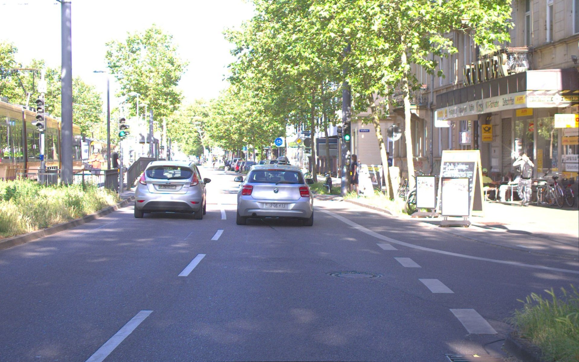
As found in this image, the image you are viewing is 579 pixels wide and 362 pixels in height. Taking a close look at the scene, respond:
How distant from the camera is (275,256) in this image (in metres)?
16.6

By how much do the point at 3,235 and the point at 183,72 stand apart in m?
54.4

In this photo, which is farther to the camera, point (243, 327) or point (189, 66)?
point (189, 66)

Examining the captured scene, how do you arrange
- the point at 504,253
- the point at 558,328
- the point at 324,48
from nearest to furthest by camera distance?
1. the point at 558,328
2. the point at 504,253
3. the point at 324,48

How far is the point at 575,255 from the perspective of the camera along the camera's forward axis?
1768cm

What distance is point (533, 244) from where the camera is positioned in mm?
19969

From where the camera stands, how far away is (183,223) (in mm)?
24409

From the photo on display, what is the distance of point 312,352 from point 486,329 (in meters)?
2.09

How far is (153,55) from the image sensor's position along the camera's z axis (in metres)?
73.2

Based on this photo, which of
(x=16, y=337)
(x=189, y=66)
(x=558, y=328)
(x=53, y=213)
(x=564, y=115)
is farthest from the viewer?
(x=189, y=66)

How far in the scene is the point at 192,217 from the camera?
27129 mm

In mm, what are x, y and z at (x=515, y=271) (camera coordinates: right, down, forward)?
(3320, 1365, 15029)

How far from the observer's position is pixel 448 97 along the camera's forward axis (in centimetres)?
4291

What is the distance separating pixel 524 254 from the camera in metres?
18.1

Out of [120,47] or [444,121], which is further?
[120,47]

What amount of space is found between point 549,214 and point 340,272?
55.6ft

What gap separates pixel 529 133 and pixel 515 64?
14.6 feet

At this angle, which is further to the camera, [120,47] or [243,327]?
[120,47]

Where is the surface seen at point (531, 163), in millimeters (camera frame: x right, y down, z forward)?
(7952, -462, 33687)

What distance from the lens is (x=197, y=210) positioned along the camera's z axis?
2472cm

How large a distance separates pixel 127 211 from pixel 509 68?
1460 centimetres

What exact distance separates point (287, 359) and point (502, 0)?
26.6m

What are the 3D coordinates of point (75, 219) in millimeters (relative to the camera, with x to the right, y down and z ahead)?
(-4458, 887, 21734)
